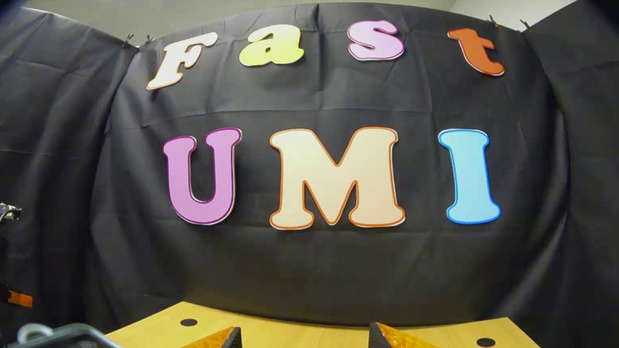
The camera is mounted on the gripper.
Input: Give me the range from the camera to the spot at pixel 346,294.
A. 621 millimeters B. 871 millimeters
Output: A. 621 millimeters
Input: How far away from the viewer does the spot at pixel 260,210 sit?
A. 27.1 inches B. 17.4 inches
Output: A. 27.1 inches
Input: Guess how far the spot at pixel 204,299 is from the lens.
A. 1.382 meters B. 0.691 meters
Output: B. 0.691 meters
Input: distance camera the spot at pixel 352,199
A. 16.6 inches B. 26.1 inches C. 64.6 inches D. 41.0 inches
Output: B. 26.1 inches
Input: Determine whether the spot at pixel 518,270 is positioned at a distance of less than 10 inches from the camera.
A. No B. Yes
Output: A. No
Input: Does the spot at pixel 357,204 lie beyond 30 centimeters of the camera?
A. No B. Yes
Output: B. Yes
